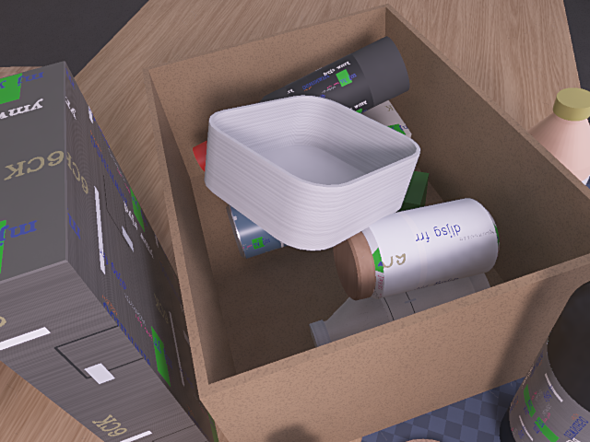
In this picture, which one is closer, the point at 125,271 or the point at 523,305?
the point at 125,271

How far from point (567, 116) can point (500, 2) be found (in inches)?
23.59

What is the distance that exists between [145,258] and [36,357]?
139mm

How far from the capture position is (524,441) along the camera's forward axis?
1.147 feet

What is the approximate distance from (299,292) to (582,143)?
30.2 centimetres

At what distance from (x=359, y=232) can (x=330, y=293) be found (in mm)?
144

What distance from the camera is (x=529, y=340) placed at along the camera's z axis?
0.373 meters

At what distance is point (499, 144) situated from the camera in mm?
431

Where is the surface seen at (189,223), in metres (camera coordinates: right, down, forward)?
(-0.102, 0.002, 0.466)

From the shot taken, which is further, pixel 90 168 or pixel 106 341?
pixel 90 168

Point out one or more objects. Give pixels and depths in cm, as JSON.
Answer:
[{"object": "bin", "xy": [311, 155], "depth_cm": 47.4}, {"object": "jar", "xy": [418, 250], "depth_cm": 38.1}]

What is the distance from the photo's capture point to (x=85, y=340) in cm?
24.5

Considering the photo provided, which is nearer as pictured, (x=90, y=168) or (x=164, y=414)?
(x=90, y=168)

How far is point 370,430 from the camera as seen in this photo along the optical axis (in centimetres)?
41.1

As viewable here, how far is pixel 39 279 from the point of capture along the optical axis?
0.678 ft

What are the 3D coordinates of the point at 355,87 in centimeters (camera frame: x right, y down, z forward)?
(6.0, -13.3, 47.8)

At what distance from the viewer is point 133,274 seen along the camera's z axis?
0.315 meters

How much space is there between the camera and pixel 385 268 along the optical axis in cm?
37.6
